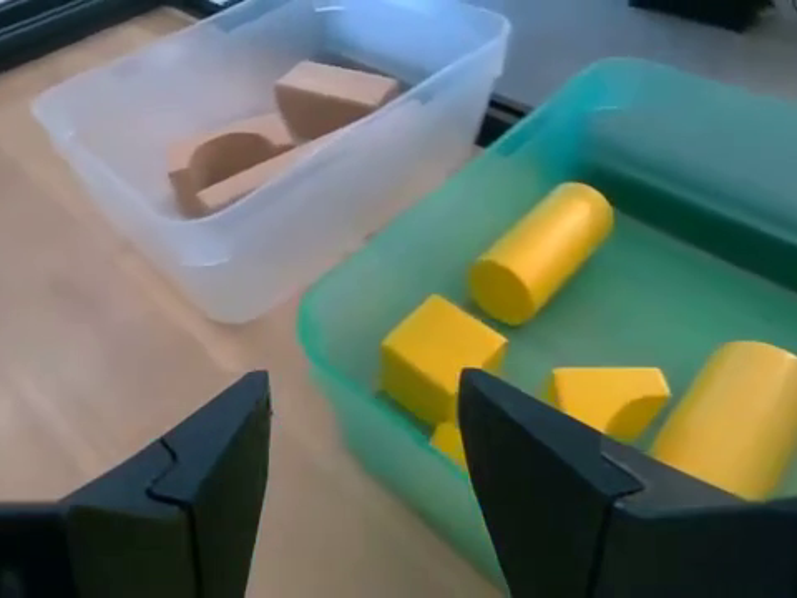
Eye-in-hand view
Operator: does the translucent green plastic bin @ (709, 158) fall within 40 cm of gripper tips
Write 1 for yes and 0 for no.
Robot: 1
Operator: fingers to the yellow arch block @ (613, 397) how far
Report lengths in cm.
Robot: 7.5 cm
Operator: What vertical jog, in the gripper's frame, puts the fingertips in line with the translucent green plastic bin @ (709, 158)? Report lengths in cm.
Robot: up by 3.4 cm
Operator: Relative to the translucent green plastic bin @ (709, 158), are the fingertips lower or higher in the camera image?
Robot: lower
